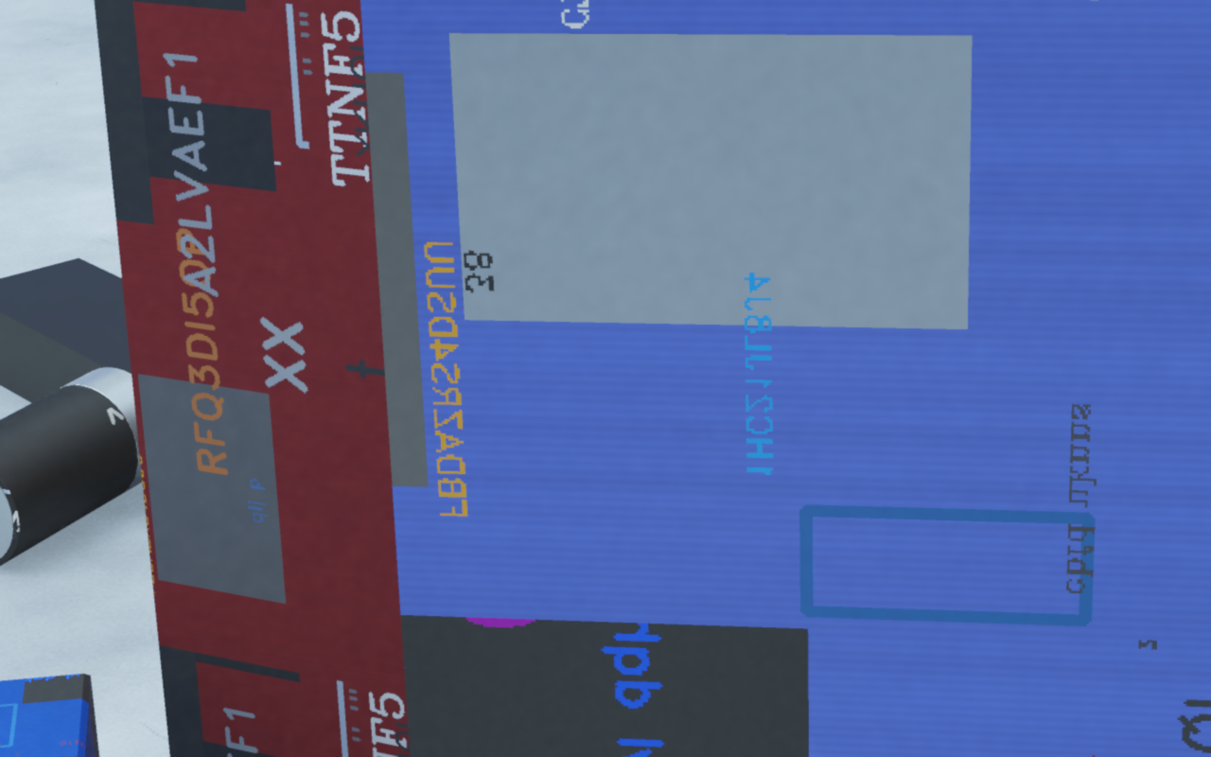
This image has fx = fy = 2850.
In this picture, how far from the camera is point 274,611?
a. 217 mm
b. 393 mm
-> b
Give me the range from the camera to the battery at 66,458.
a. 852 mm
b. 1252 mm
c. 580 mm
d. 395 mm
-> c
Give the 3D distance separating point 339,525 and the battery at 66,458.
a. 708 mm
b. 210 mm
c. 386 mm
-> b
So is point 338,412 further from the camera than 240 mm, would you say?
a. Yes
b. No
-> a
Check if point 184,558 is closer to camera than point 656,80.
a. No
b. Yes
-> a
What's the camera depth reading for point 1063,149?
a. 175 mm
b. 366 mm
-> a
